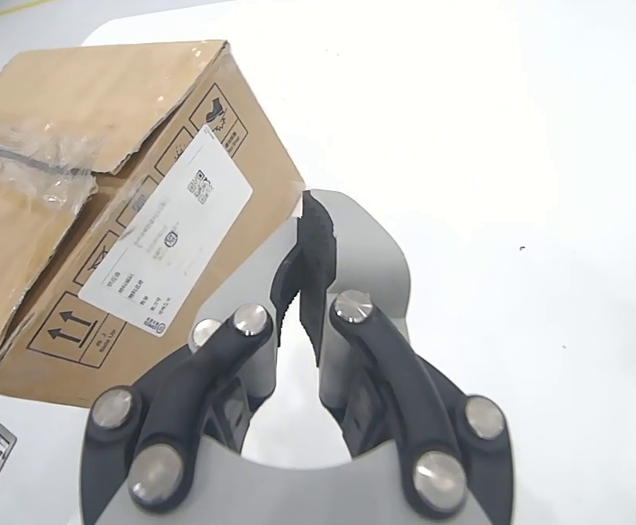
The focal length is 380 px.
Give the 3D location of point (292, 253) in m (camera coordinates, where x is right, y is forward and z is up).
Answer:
(-0.009, 0.112, 0.003)

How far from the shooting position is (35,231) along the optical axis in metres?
0.20

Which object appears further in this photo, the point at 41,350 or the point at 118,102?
the point at 118,102

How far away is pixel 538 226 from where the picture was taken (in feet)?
0.93

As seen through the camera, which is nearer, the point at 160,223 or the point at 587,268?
the point at 160,223

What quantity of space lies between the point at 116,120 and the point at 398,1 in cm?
40.5

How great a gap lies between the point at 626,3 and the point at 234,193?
43.4 cm

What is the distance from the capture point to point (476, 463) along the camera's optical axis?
0.218ft

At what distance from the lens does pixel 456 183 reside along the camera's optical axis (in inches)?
12.52

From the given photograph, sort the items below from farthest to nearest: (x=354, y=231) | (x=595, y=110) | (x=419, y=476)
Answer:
(x=595, y=110), (x=354, y=231), (x=419, y=476)

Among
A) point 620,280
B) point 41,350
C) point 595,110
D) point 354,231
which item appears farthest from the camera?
point 595,110

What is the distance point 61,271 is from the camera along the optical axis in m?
0.18

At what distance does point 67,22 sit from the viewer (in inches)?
98.97

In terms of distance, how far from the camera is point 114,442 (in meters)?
0.07

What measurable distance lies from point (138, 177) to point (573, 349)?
0.29m

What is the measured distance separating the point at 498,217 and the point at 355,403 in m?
0.25

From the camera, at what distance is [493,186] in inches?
12.05

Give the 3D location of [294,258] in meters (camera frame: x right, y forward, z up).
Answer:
(-0.008, 0.111, 0.001)

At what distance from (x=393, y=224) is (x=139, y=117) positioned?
0.686ft

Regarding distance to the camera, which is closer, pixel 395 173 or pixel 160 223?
pixel 160 223

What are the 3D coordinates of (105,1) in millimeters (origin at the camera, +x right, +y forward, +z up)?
(-1592, 2468, 1925)

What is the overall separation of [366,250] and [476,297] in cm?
20.3

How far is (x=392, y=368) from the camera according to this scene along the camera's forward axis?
0.252 feet
